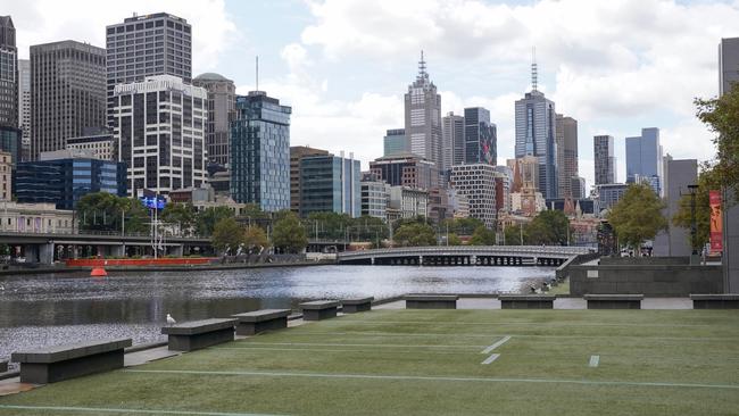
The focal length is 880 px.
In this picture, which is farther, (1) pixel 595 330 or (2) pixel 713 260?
(2) pixel 713 260

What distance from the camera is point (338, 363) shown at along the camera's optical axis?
68.6ft

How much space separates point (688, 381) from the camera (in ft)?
57.1

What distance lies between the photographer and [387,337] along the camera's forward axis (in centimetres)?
2683

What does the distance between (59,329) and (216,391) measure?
38.7m

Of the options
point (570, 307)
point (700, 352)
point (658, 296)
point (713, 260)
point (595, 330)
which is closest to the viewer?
point (700, 352)

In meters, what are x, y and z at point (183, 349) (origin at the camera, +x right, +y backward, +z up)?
(-5.05, -23.80, -3.85)

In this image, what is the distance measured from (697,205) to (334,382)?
5872 cm

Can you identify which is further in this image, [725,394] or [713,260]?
[713,260]

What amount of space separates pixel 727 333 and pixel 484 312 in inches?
461

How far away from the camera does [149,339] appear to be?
145ft

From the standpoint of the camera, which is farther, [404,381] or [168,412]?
[404,381]

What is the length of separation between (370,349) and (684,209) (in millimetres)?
56565

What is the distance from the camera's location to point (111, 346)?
20312 mm

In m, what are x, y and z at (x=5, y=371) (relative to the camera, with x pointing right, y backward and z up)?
(-8.63, -20.73, -3.87)

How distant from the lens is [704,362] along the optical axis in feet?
65.5

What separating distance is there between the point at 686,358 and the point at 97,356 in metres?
13.7

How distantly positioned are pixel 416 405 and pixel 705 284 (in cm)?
3518

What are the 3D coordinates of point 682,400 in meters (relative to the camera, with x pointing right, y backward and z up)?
(5.52, -15.42, -3.40)

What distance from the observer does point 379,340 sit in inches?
1020

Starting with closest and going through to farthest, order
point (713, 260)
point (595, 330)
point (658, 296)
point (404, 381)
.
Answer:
1. point (404, 381)
2. point (595, 330)
3. point (658, 296)
4. point (713, 260)

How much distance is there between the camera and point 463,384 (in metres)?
17.5

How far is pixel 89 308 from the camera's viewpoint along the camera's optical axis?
69562mm
